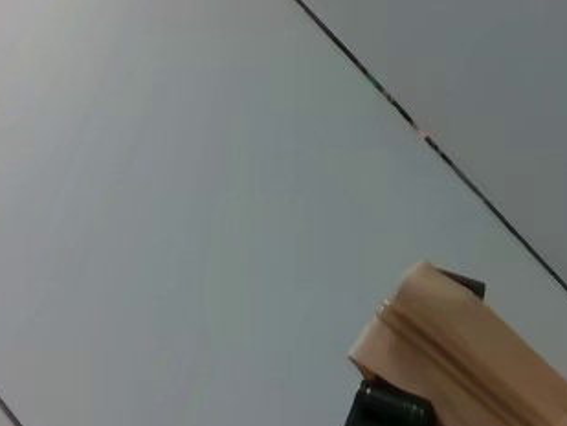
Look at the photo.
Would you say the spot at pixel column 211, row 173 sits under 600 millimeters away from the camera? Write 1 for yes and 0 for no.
0

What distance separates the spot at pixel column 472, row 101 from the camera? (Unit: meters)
0.859 meters

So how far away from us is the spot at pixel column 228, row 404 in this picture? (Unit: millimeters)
868 millimeters

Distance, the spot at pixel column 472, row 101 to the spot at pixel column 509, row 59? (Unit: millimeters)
79 millimeters

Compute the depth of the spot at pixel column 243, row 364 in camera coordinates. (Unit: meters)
0.879 meters

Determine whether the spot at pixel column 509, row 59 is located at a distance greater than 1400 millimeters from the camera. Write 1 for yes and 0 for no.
0

